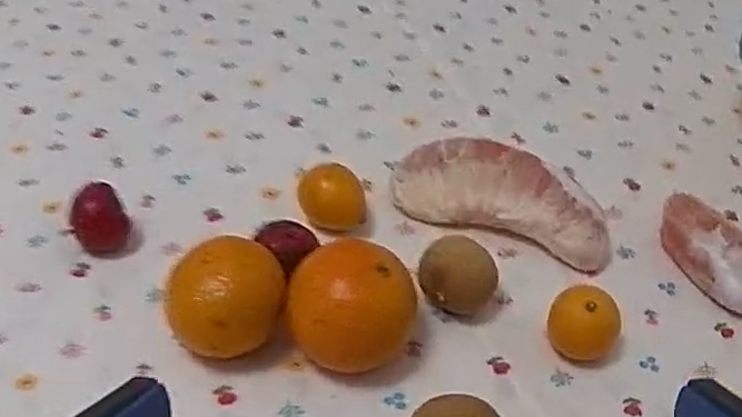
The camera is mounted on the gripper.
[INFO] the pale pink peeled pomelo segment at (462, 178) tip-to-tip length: 3.4 inches
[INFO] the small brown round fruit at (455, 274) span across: 1.1 inches
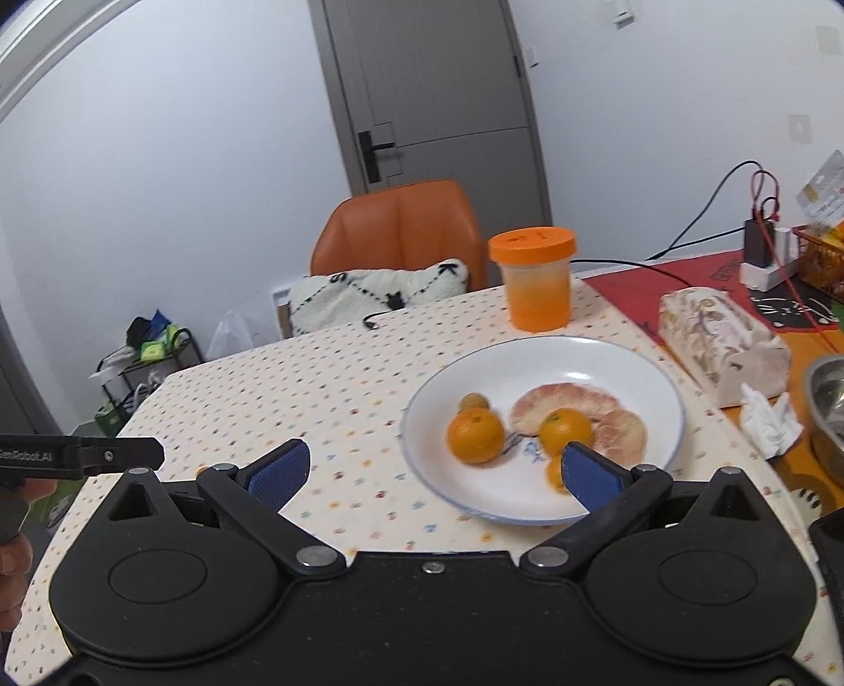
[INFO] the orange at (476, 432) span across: 1.6 inches
